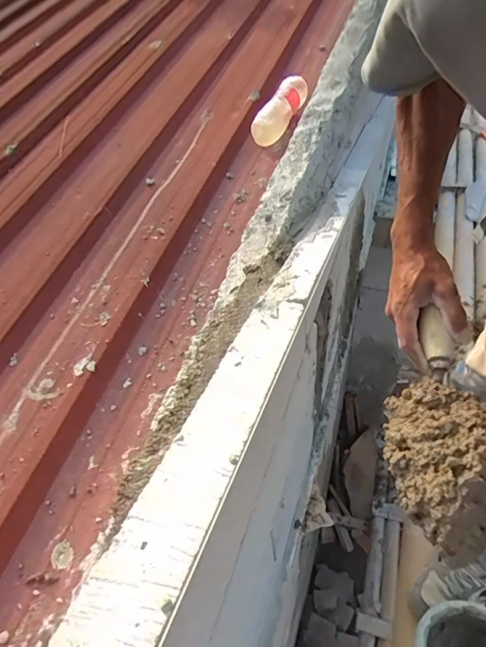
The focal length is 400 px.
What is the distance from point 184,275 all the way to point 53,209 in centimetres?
50.1

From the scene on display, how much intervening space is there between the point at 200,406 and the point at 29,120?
1.582 meters

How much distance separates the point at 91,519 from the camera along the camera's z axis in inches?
24.36

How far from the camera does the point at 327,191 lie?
3.591ft

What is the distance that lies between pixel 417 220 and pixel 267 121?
92.2cm

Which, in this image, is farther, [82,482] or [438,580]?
[438,580]

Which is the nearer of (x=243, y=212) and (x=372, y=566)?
(x=243, y=212)

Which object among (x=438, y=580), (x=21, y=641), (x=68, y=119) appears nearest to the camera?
(x=21, y=641)

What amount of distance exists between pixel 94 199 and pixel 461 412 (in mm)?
1081

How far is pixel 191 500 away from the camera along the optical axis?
0.388 metres

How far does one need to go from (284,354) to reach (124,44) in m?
2.069

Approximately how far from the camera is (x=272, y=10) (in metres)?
2.035

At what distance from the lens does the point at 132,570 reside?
1.098 ft

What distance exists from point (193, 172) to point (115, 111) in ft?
1.973

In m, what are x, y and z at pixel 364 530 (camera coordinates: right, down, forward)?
(0.712, 1.213, 2.316)

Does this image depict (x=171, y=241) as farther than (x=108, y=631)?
Yes

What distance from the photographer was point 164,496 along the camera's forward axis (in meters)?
0.390

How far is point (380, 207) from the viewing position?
2340mm

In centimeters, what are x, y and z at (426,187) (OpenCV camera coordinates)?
(21.0, -15.6, 45.3)

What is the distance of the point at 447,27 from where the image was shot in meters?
0.239

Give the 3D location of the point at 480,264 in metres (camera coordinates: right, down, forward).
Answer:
(1.052, -0.261, 1.753)

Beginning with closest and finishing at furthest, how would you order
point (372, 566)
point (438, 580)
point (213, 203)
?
1. point (438, 580)
2. point (213, 203)
3. point (372, 566)

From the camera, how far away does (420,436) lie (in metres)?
0.367
